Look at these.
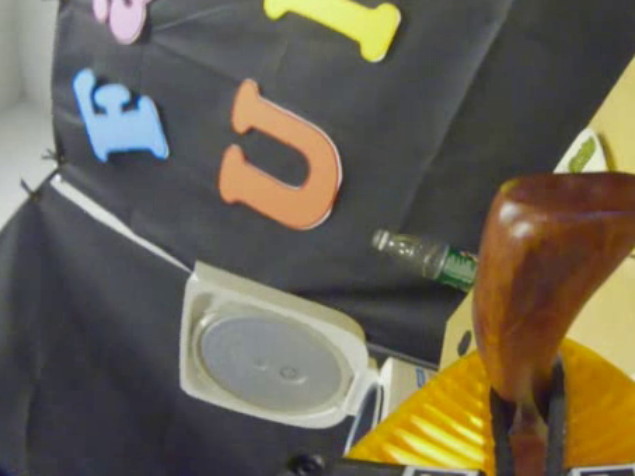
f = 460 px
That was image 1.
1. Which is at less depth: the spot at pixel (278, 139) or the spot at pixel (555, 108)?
Between the spot at pixel (278, 139) and the spot at pixel (555, 108), the one more in the foreground is the spot at pixel (555, 108).
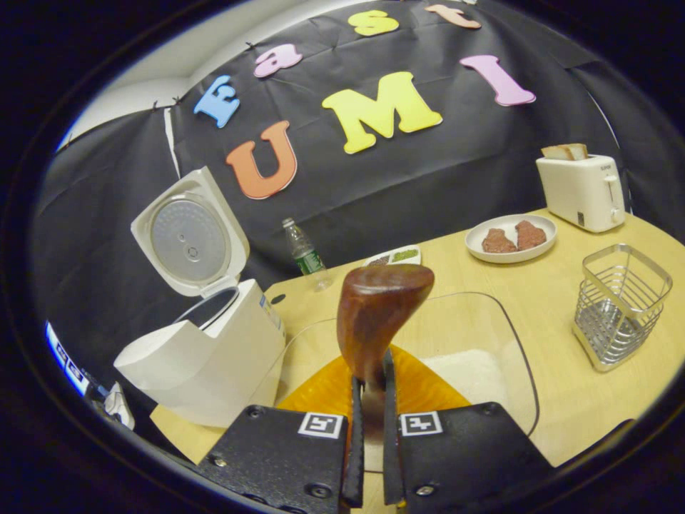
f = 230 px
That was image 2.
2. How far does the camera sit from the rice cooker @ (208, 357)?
Judging by eye, the rice cooker @ (208, 357) is 19.6 cm from the camera.
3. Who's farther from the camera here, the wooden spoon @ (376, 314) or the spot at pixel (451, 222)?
For the wooden spoon @ (376, 314) versus the spot at pixel (451, 222), the deeper object is the spot at pixel (451, 222).
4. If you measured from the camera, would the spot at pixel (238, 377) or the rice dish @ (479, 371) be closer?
Of the spot at pixel (238, 377) and the rice dish @ (479, 371), the one in front from the camera's view is the rice dish @ (479, 371).
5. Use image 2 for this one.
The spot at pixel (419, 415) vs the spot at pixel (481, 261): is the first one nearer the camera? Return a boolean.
true
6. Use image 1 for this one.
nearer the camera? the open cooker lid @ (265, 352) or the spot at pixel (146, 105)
Between the open cooker lid @ (265, 352) and the spot at pixel (146, 105), the one more in the foreground is the open cooker lid @ (265, 352).
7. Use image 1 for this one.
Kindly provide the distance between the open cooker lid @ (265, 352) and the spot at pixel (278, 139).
The Euclidean distance from the open cooker lid @ (265, 352) to the spot at pixel (278, 139) measures 56.1 cm.
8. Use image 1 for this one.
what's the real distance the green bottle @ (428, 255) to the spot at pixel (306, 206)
Straight-line distance, the green bottle @ (428, 255) to the spot at pixel (306, 206): 44.7 cm.
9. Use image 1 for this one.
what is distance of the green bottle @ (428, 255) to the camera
Judging by eye, the green bottle @ (428, 255) is 63.6 cm from the camera.
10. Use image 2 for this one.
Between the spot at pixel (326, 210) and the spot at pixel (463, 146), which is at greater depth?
Between the spot at pixel (326, 210) and the spot at pixel (463, 146), the greater distance from the camera belongs to the spot at pixel (326, 210).
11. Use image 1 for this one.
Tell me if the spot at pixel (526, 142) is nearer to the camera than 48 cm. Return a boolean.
false
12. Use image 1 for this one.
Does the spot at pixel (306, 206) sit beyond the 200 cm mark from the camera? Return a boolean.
false
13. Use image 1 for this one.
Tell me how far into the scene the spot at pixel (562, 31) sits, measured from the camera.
In camera coordinates, the spot at pixel (562, 31) has a depth of 55.2 cm.
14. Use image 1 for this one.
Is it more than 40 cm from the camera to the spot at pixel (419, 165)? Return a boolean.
true
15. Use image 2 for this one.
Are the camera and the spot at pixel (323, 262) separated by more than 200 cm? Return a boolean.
false
